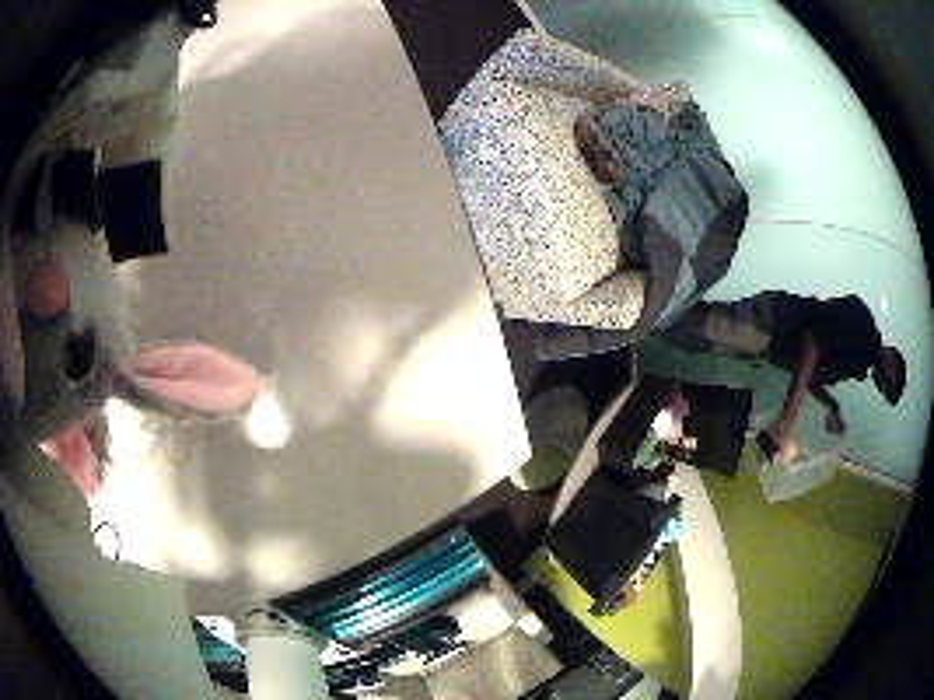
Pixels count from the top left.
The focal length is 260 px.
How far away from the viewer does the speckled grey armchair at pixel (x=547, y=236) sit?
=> 634 mm
